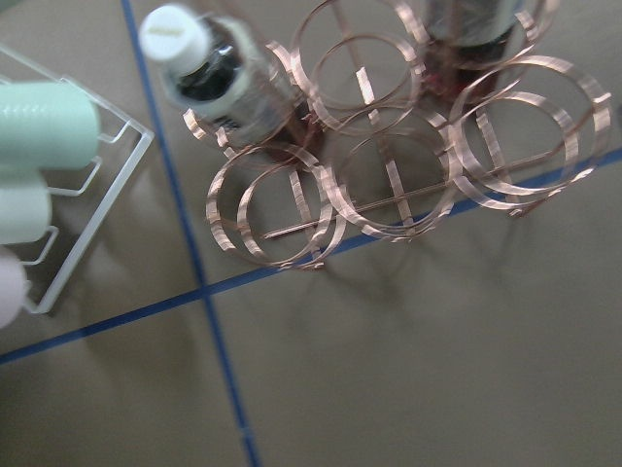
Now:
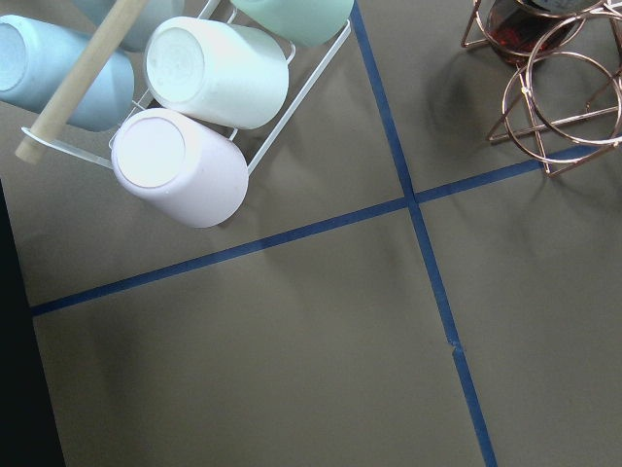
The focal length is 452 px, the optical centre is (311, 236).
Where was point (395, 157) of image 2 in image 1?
[190, 252]
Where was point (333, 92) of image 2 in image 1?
[140, 193]
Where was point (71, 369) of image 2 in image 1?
out of view
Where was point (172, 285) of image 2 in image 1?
[12, 370]
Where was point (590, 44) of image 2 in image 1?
[358, 140]
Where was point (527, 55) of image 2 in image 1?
[274, 165]
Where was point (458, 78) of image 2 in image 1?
[243, 177]
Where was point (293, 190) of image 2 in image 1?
[108, 283]
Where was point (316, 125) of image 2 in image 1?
[126, 223]
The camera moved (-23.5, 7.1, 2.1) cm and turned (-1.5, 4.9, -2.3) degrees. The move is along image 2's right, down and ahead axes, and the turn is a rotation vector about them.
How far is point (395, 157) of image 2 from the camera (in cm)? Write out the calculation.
Match in image 1: (190, 252)
Lens distortion: small
With the camera's turn undone = (190, 252) rotated by (1.5, -4.9, 2.3) degrees = (147, 235)
Shift in x = 147 - 395 = -248 px
Pixels from centre = 147 - 311 = -164 px
Depth = (focal length * move right - pixels from centre * move ahead) / shift = (452 * (-23.5) - (-164) * 2.1) / (-248) = (-10622 - (-344.4)) / (-248) = -10277.6 / (-248) = 41.4 cm
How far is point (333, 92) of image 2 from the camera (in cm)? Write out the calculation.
Match in image 1: (140, 193)
Lens distortion: small
With the camera's turn undone = (140, 193) rotated by (1.5, -4.9, 2.3) degrees = (96, 171)
Shift in x = 96 - 333 = -237 px
Pixels from centre = 96 - 311 = -215 px
Depth = (focal length * move right - pixels from centre * move ahead) / shift = (452 * (-23.5) - (-215) * 2.1) / (-237) = (-10622 - (-451.5)) / (-237) = -10170.5 / (-237) = 42.9 cm
